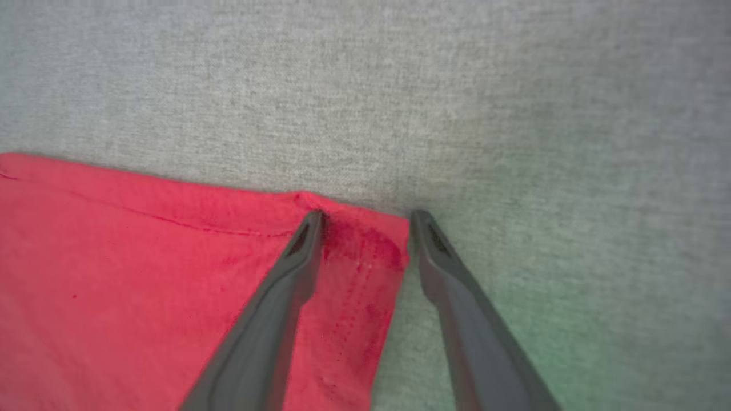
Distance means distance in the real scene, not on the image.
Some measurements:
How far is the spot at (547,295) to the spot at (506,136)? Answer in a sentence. The actual distance between the spot at (547,295) and the spot at (506,136) is close to 48 mm.
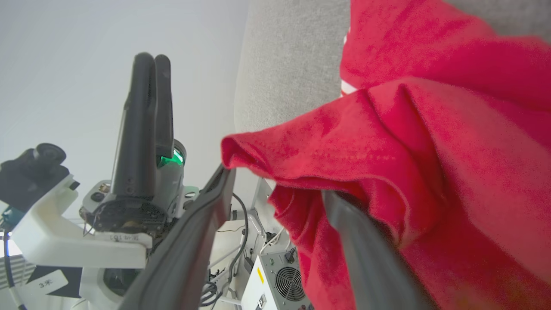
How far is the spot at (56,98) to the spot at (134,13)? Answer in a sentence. The actual distance between the spot at (56,98) and the spot at (134,13) is close to 320 mm.
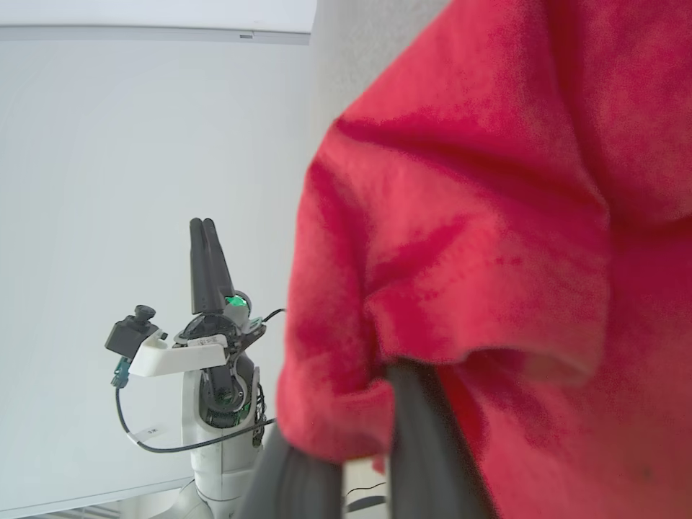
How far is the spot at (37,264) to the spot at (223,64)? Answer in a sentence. The actual distance between the spot at (37,264) and the spot at (223,64) is close to 648 mm.
